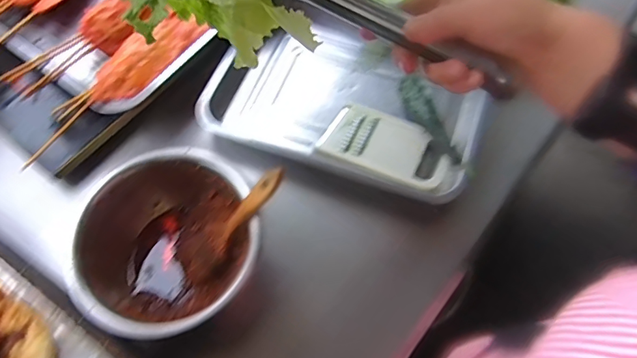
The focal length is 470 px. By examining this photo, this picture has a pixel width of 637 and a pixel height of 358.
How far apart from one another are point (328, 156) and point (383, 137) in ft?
0.253

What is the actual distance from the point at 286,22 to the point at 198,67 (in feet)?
1.158

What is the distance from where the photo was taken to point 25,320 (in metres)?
0.409

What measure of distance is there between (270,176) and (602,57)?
0.289m

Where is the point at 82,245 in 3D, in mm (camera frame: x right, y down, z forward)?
(-236, 67, 473)

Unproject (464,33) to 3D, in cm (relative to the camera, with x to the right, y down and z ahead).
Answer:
(10.8, -10.7, 34.8)

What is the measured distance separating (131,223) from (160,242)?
58 mm

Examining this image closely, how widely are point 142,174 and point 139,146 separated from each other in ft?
0.555

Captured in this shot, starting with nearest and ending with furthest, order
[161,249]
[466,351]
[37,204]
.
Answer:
[466,351] < [161,249] < [37,204]

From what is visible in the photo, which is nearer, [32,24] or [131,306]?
[131,306]

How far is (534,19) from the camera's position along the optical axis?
1.100 ft

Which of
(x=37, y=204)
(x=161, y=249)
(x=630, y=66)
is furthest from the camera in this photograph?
(x=37, y=204)

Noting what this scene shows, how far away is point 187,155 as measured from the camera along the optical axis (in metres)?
0.514

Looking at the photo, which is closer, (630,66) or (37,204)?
(630,66)

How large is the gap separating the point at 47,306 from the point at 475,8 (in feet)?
1.354

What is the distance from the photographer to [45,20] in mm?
675

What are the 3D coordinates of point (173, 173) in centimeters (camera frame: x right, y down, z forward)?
(-16.1, -0.6, 52.6)

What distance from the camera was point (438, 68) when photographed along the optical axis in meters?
0.356

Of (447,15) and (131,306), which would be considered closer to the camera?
(447,15)

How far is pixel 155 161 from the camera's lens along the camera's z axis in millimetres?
513

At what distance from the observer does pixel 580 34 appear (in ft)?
1.089

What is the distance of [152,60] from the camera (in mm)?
601

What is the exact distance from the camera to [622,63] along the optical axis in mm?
328
